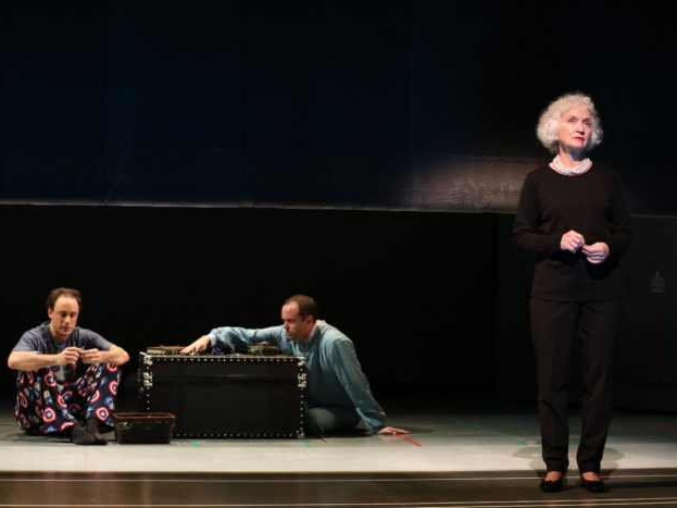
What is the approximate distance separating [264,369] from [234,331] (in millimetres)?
434

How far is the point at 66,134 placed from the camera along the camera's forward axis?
268 inches

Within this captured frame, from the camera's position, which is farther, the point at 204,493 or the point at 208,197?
the point at 208,197

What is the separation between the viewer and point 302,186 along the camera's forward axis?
6.89 m

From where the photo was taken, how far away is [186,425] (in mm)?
6478

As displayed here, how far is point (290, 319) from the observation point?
21.7 feet

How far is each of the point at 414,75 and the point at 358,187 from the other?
2.59 feet

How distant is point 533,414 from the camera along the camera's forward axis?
8.29m

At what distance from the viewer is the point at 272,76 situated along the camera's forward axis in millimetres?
6985

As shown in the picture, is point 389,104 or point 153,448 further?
point 389,104

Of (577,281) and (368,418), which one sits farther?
(368,418)

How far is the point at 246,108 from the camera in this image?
22.8 feet

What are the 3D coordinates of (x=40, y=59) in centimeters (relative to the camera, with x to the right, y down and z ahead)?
(-171, -111, 684)

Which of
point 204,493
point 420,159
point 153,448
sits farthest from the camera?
point 420,159

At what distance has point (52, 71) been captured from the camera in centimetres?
684

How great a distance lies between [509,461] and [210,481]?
1548 mm

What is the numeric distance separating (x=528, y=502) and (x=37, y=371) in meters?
3.00

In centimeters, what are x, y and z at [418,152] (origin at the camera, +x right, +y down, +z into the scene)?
(48, -60, 706)

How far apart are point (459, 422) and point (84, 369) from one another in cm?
341

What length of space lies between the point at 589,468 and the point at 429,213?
21.5ft

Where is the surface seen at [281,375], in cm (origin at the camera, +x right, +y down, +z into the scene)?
(-31, 67, 652)

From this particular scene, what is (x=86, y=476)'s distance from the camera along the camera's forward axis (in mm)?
4897

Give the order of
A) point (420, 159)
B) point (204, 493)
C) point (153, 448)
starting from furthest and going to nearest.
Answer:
point (420, 159), point (153, 448), point (204, 493)
